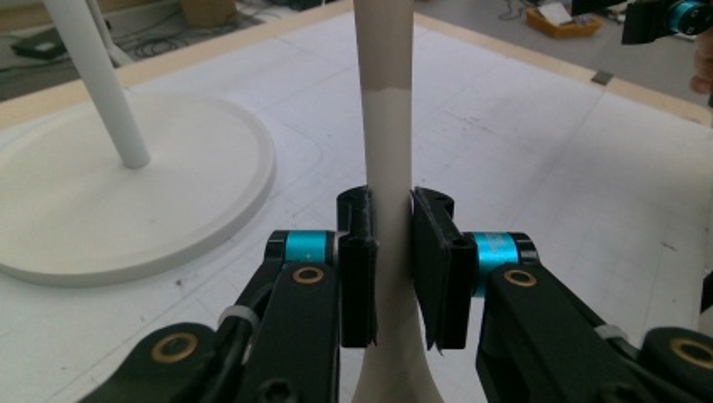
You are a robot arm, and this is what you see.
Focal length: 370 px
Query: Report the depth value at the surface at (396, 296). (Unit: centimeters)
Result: ~9.6 cm
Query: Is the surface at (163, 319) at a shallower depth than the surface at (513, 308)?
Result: No
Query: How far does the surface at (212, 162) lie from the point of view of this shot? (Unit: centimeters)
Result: ~28.5 cm
